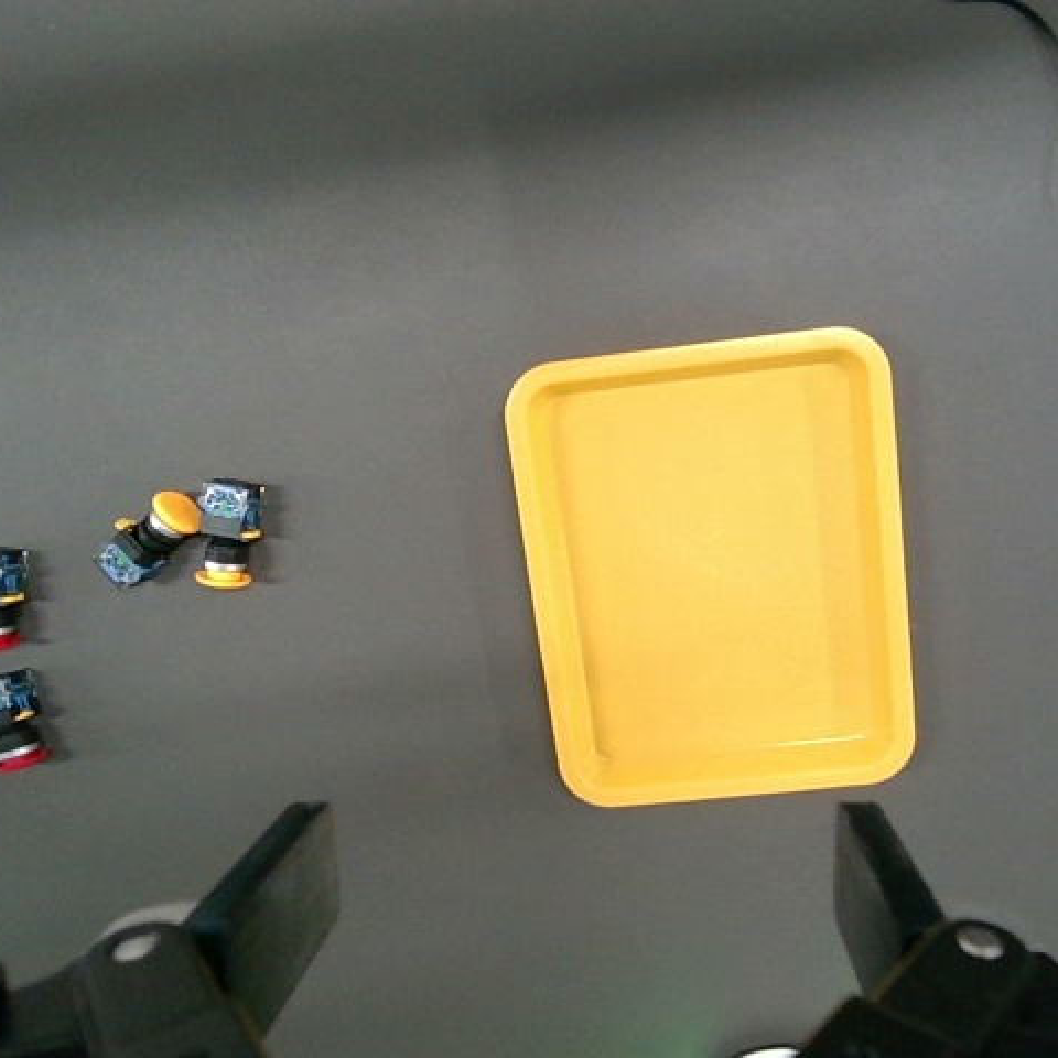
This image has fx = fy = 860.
[request] Can the hand, opened 13 centimetres, get around the yellow tray? Answer yes or no.
[reply] no
[request] Can you tell how far the yellow tray is from the camera in cm?
[reply] 62.0 centimetres
